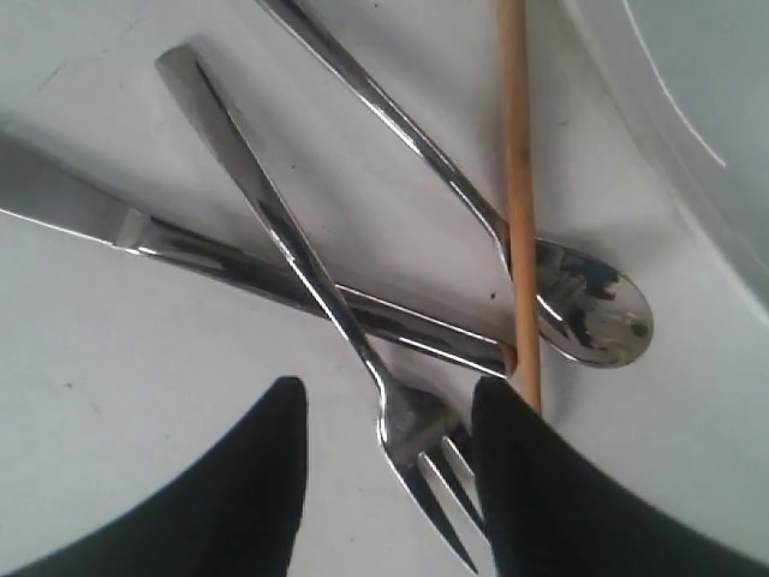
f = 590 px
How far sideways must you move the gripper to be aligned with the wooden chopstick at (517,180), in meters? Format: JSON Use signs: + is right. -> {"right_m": 0.035}
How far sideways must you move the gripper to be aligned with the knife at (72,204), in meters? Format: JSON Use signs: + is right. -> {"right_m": -0.078}
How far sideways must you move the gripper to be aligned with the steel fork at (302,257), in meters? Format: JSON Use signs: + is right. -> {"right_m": -0.023}
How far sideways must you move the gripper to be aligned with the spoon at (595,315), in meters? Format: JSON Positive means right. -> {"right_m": 0.053}
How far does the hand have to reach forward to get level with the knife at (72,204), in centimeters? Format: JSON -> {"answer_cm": 4.2}
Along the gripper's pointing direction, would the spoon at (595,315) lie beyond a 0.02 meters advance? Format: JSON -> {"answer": true}
